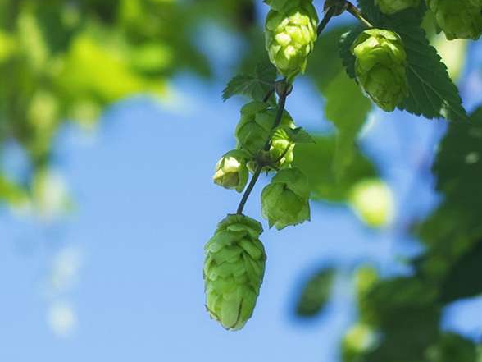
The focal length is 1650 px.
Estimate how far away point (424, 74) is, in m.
0.632
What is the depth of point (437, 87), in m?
0.630
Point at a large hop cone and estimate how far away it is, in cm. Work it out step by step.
Position in the image: (234, 269)
Edge pixels: (228, 329), (239, 214)
Span in the image = √((239 - 228)² + (329 - 214)²) = 116 px
Physical span ≈ 4.1 cm
Distance = focal length · physical span / span in the image = 1650 · 4.1 / 116 = 58.3 cm
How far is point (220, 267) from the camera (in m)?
0.576
